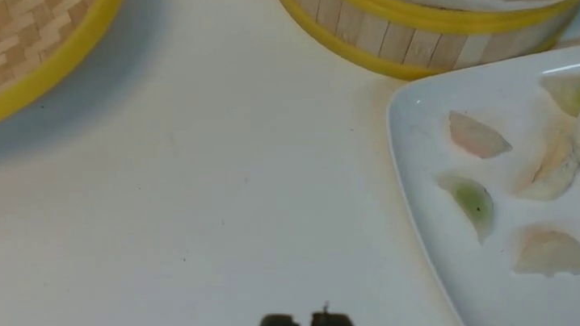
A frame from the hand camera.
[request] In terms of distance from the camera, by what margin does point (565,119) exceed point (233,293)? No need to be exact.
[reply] 8 cm.
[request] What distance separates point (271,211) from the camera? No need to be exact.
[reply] 48 cm.
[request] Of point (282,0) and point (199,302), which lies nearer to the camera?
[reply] Point (199,302).
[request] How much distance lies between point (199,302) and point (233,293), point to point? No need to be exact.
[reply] 2 cm.
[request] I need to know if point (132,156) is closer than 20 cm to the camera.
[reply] No.
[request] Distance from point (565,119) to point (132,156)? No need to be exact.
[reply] 31 cm.
